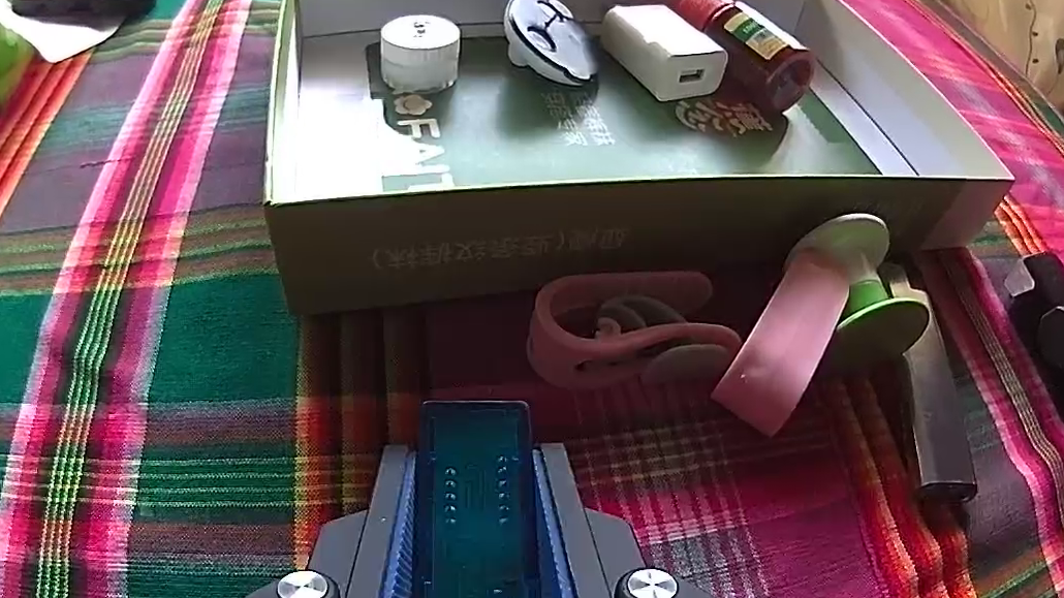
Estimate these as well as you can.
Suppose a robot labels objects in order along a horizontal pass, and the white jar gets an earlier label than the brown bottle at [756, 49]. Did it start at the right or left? left
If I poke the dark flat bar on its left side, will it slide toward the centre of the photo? no
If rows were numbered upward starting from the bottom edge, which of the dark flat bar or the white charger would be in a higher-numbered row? the white charger
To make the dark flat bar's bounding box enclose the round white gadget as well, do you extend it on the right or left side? left
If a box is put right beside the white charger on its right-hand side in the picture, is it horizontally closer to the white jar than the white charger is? no
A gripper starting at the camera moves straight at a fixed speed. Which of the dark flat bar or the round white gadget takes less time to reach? the dark flat bar
